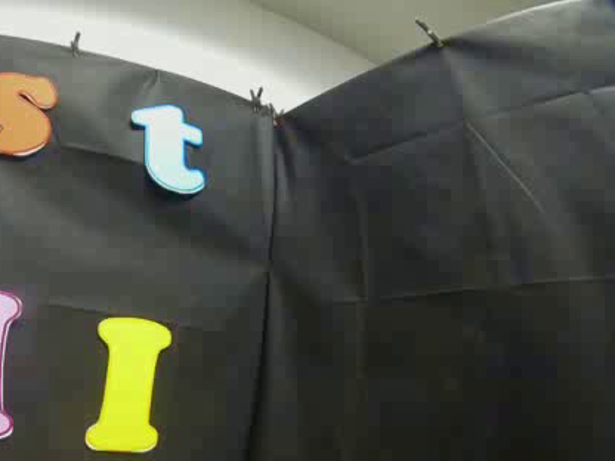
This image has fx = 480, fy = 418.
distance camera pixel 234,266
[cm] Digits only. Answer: 112.2
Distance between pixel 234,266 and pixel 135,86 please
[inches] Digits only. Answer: 22.4
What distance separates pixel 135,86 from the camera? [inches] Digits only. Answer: 44.7
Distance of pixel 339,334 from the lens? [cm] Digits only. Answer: 100.6
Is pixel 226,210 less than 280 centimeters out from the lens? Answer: Yes
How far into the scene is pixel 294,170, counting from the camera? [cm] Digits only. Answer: 128.5
